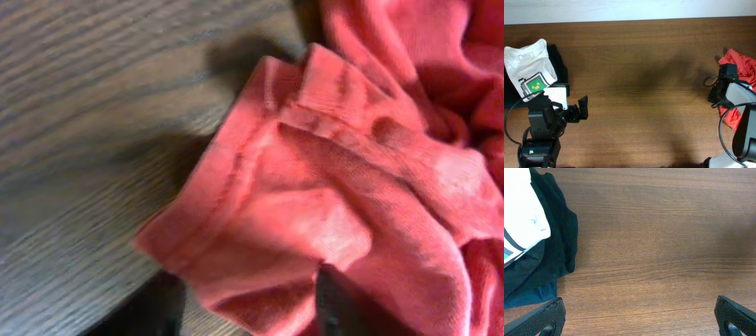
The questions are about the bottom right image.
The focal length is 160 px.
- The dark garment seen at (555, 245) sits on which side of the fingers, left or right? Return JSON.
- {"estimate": "left"}
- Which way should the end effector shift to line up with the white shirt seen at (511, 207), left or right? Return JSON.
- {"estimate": "left"}
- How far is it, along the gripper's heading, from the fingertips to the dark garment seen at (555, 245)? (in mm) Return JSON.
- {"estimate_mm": 170}
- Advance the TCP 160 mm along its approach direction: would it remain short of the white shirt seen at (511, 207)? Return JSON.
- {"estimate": false}
